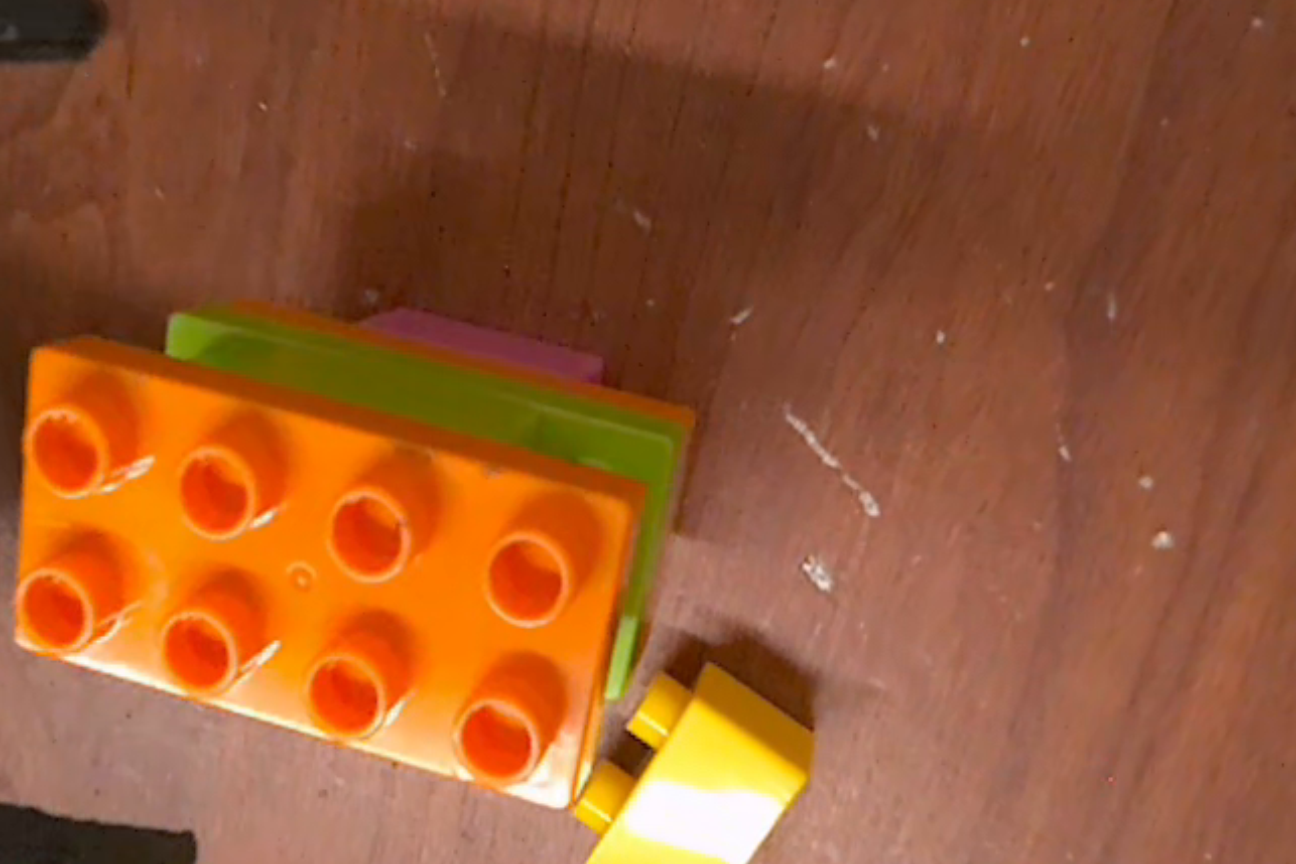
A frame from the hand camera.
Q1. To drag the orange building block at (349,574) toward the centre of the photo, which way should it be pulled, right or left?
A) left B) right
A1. B

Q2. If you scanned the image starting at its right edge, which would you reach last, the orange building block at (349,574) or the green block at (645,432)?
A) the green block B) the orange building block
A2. B

